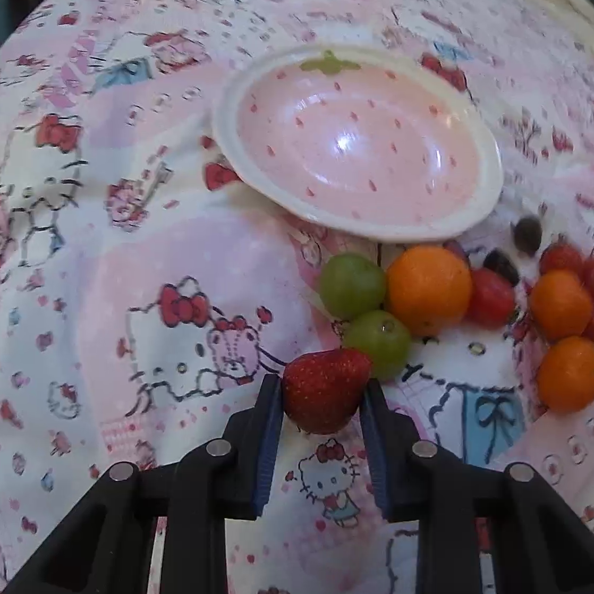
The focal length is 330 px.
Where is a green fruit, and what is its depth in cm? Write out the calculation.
Location: (375, 333)
Edges: (357, 318), (403, 366)
Apparent size = √((403 - 357)² + (366 - 318)²) = 66 px
Real size ≈ 3.0 cm
Depth = focal length · real size / apparent size = 330 · 3.0 / 66 = 15.0 cm
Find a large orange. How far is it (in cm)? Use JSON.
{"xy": [428, 282], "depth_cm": 13.8}
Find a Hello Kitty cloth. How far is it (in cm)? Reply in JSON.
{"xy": [103, 295], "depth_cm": 13.2}
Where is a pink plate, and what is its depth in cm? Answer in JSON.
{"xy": [360, 141], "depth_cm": 20.8}
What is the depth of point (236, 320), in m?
0.145
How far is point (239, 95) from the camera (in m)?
0.183
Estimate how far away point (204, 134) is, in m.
0.178
